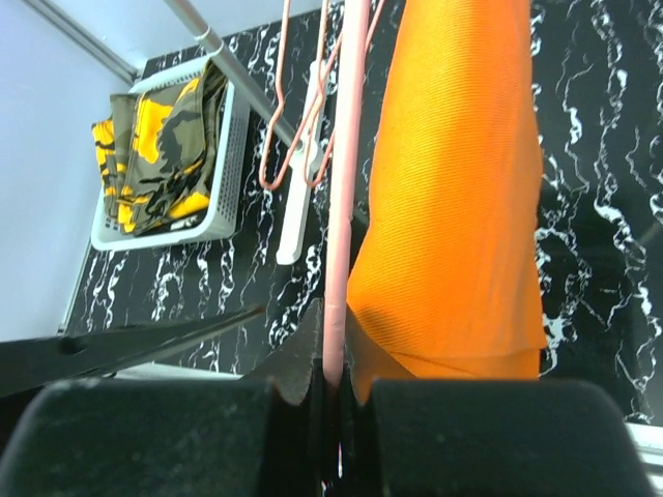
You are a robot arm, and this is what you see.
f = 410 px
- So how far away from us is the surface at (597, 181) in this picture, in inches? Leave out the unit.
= 19.3
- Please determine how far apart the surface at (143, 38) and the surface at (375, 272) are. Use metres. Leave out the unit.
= 1.021
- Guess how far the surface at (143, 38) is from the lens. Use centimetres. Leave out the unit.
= 92.8
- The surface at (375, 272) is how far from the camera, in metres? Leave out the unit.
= 0.169
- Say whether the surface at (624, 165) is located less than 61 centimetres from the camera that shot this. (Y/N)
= Y.
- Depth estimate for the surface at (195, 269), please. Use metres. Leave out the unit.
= 0.711
